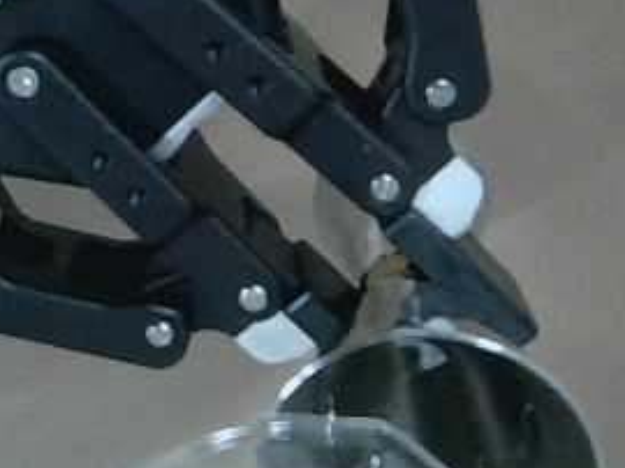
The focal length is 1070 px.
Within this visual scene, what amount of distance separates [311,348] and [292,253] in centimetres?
1.8

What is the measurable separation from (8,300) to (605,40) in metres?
0.183

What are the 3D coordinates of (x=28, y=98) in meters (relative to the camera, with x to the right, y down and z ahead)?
(-0.046, -0.022, 0.169)

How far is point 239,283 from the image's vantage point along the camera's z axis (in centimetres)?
19.1

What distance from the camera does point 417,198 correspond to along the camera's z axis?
0.189 meters

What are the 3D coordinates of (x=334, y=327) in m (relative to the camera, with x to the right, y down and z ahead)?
(0.004, 0.017, 0.201)

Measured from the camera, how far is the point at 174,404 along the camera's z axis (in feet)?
1.068

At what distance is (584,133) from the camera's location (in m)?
0.297

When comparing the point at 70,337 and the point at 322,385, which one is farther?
the point at 70,337

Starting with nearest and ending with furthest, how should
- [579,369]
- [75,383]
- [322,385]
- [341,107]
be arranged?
[322,385], [341,107], [579,369], [75,383]

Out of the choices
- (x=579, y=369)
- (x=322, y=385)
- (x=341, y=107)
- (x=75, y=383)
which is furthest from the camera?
(x=75, y=383)

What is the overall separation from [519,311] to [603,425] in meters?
0.100

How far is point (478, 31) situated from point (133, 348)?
0.273ft

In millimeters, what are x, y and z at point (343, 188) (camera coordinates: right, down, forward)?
(5, -8, 184)

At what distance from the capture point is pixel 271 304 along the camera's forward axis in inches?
7.62

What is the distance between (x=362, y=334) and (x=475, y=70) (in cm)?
5.0

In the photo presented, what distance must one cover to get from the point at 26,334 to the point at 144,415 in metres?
0.139

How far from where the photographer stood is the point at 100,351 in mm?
196

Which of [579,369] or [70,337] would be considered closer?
[70,337]

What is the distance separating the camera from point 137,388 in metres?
0.330

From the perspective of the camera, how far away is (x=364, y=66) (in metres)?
0.316

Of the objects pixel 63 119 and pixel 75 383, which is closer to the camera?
pixel 63 119

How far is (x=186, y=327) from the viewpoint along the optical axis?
19.5 cm
